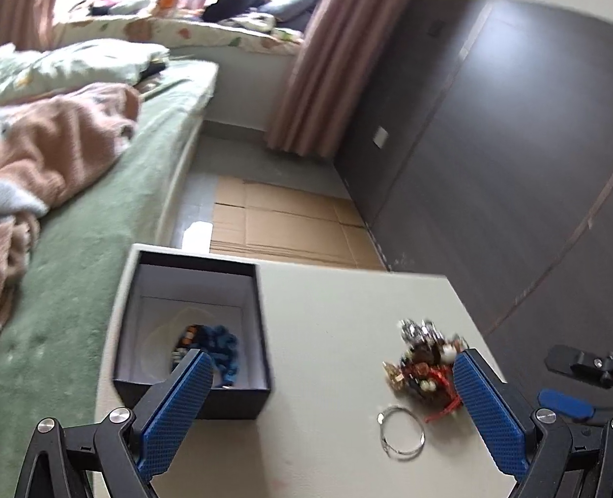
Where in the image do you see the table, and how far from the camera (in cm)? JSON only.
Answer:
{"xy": [319, 488], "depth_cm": 17.2}

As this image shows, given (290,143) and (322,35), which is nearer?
(322,35)

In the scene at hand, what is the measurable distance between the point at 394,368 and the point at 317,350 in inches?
3.12

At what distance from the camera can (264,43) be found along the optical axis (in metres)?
1.321

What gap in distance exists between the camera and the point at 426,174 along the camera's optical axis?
101.9 cm

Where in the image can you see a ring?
(401, 432)

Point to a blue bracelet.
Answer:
(221,351)

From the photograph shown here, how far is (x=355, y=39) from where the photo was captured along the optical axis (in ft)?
4.135

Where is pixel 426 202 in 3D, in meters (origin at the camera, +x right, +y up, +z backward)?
(0.422, 0.169, -1.002)

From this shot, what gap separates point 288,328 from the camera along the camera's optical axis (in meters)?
0.286

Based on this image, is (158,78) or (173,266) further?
(158,78)

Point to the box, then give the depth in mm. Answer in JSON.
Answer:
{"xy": [191, 288], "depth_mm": 253}

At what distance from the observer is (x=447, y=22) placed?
3.006ft

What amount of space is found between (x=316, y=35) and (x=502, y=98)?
94.8cm

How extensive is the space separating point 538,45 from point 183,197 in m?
1.360

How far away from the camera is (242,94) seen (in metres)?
1.502

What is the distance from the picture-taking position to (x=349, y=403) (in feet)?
0.787

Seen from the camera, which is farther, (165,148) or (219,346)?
(165,148)

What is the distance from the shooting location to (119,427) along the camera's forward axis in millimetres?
58

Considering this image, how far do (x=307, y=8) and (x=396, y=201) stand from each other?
131.4 centimetres

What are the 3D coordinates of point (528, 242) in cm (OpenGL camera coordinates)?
(54.6, 2.5, -60.5)
